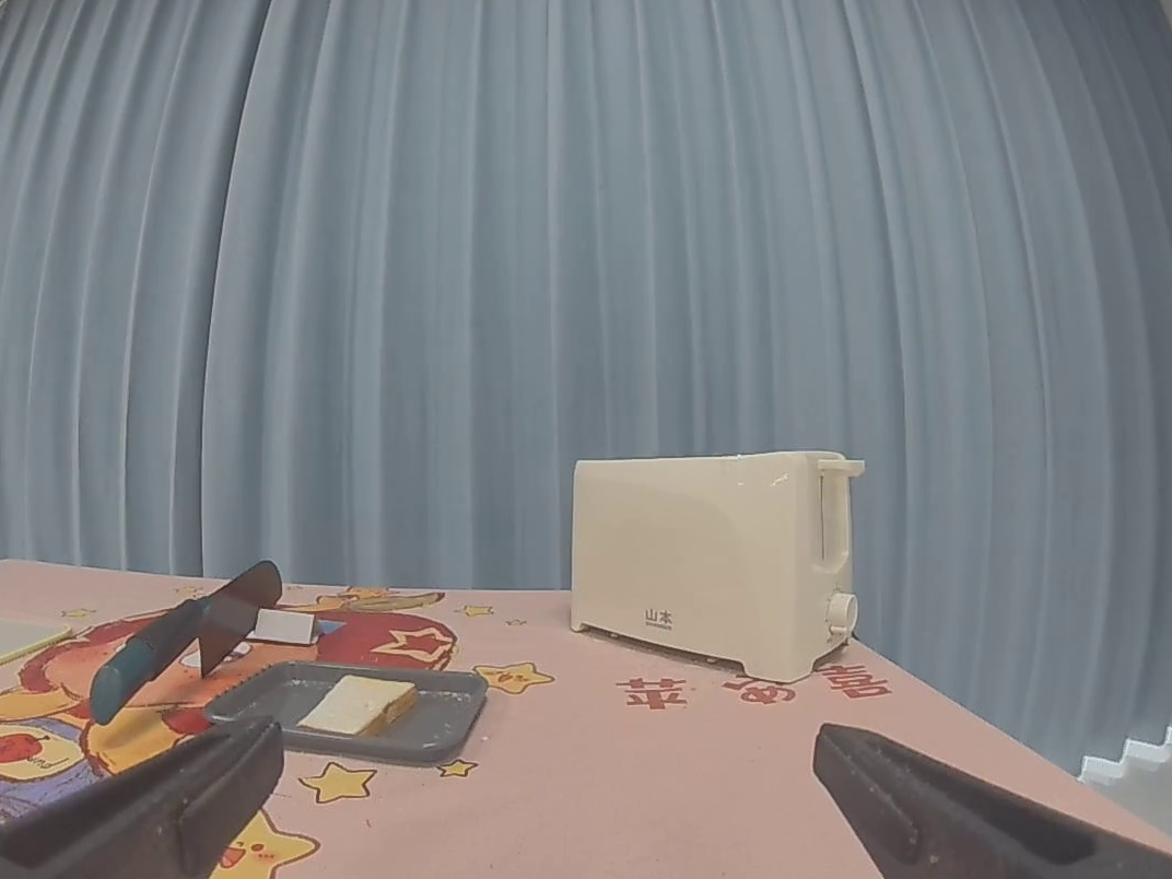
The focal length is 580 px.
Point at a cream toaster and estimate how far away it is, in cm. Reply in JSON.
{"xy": [724, 559], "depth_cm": 39.8}
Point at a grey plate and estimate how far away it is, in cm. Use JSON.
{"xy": [433, 728], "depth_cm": 30.0}
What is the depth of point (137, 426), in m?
1.24
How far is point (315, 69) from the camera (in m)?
1.26
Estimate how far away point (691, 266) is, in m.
1.20
